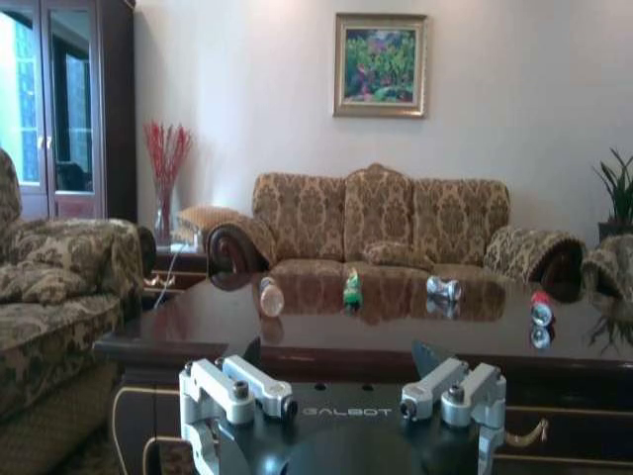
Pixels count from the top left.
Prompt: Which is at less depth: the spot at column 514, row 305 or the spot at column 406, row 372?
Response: spot at column 406, row 372

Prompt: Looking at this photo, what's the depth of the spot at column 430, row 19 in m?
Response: 2.80

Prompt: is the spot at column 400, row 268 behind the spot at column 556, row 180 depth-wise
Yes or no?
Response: No.

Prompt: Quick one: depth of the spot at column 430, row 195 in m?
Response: 2.58

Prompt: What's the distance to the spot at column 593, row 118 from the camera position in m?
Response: 2.77

